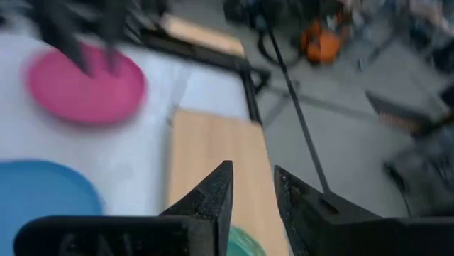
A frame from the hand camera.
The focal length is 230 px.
fingertip-to-blue plate @ (x=45, y=189) displacement (m): left by 0.249, down by 0.121, forward by 0.153
the pink plate @ (x=96, y=99) L/R of the jaws: left
fingertips to the pink plate @ (x=96, y=99) along approach axis (m): 0.310
